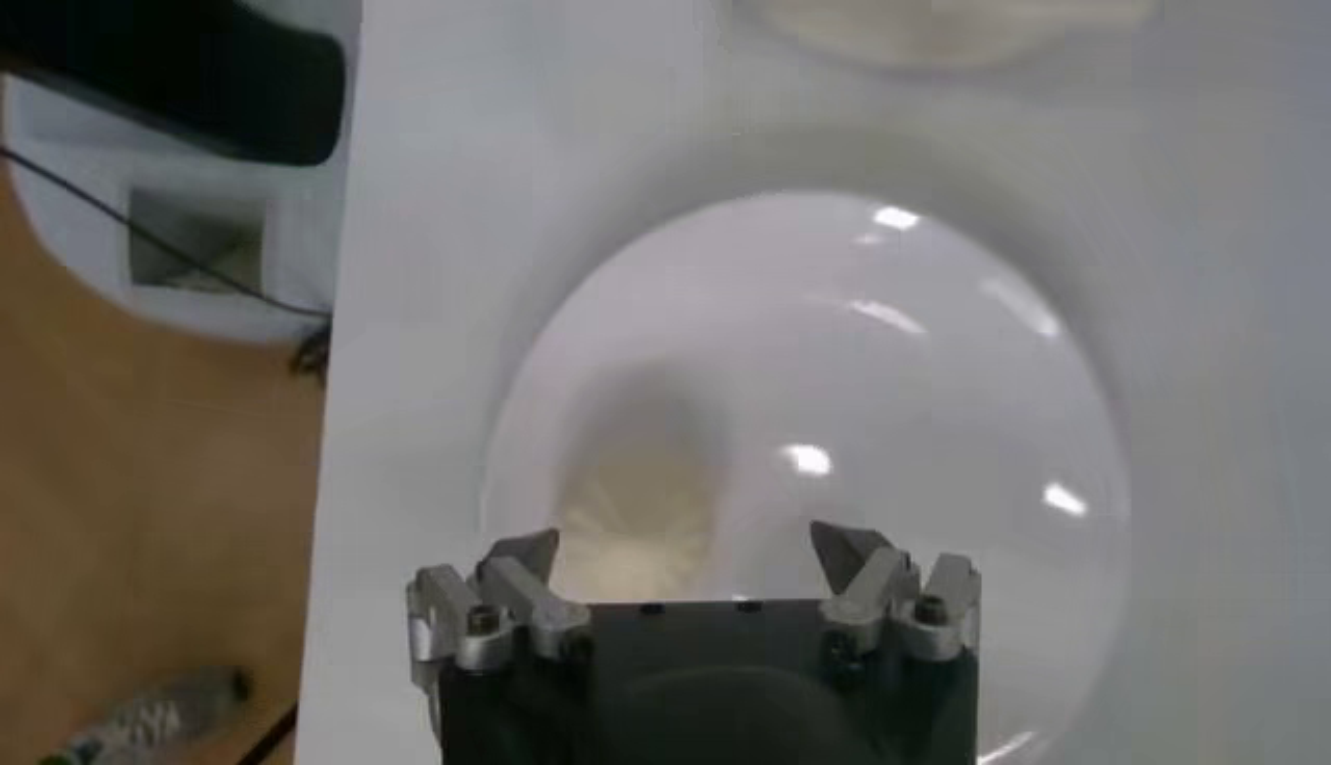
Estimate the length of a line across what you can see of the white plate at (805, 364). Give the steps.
Physical span ≈ 30.9 cm
Edge pixels: (550, 327), (1128, 557)
Span in the image = √((1128 − 550)² + (557 − 327)²) = 622 px
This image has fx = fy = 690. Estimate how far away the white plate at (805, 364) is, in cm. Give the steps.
Distance = focal length × physical span / span in the image = 690 × 30.9 / 622 = 34.3 cm
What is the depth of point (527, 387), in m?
0.329
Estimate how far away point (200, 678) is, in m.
1.048
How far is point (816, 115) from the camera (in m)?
0.364
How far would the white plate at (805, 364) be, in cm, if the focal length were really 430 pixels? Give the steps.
Distance = focal length × physical span / span in the image = 430 × 30.9 / 622 = 21.4 cm
